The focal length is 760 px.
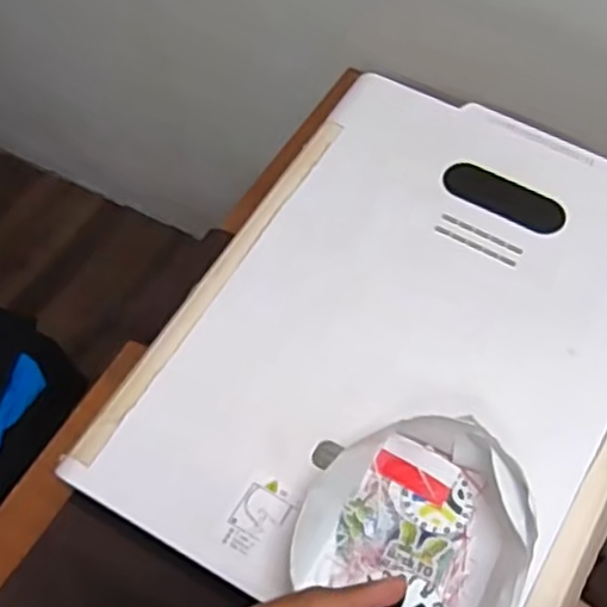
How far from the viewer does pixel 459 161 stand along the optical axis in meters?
0.746

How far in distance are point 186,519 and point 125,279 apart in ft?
4.848

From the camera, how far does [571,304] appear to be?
66.2cm

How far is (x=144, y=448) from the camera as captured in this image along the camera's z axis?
0.627 m

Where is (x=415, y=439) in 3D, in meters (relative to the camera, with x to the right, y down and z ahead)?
(0.089, 0.108, 0.596)

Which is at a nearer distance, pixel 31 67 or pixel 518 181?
pixel 518 181

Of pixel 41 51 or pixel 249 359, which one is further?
pixel 41 51

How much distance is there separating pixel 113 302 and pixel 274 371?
1.404m

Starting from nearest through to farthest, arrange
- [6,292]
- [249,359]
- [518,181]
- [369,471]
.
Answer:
1. [369,471]
2. [249,359]
3. [518,181]
4. [6,292]

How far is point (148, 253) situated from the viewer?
6.660 feet

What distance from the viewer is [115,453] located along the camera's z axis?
62.7 centimetres

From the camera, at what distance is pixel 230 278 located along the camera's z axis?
700 millimetres

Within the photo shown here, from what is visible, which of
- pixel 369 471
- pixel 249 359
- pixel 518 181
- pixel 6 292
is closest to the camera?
pixel 369 471

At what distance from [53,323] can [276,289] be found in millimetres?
1374

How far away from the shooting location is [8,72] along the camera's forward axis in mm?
2088

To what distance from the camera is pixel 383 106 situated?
0.783m

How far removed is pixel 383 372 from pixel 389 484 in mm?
104

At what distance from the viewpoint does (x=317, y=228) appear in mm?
719

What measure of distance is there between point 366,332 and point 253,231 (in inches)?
5.92

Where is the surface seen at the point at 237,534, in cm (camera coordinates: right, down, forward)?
(-5.0, 17.8, 58.3)

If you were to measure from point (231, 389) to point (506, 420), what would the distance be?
0.756 feet

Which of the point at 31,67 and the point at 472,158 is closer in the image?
the point at 472,158

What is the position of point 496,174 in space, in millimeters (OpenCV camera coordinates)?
(188, -125, 735)
